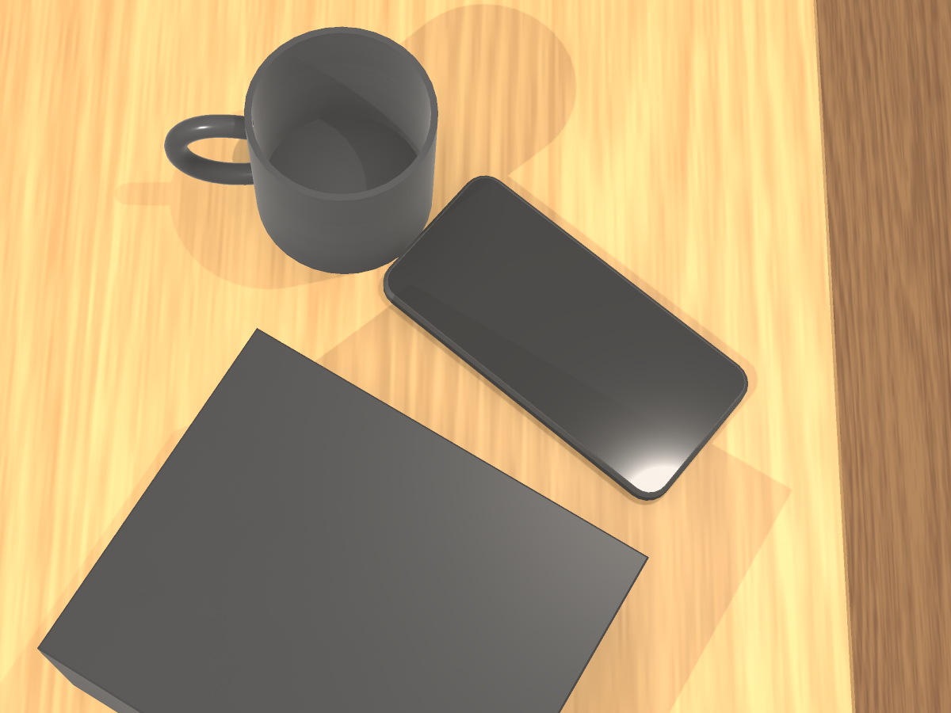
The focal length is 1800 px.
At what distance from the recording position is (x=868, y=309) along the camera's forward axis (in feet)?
5.97

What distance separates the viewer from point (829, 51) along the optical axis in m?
1.92

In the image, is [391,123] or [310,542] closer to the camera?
[310,542]

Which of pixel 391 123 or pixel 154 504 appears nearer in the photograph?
pixel 154 504

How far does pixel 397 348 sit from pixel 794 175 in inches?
8.05

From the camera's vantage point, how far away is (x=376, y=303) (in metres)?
0.81

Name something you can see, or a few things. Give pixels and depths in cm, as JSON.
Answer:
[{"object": "mug", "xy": [330, 142], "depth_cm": 83.1}]

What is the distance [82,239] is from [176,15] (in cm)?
12.1

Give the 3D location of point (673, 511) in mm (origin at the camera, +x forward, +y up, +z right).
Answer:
(785, -67, 86)

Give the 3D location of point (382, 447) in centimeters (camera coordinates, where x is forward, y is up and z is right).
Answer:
(69.8, -3.5, -3.6)

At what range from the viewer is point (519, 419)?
2.609 ft

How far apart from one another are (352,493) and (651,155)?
246 mm

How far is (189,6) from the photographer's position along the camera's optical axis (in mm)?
855

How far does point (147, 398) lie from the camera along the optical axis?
790 millimetres

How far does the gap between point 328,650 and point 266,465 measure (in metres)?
0.07

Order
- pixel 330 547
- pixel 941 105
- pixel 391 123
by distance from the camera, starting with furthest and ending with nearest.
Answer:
pixel 941 105 → pixel 391 123 → pixel 330 547

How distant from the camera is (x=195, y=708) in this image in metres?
0.66

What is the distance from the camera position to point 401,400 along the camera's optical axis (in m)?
0.80
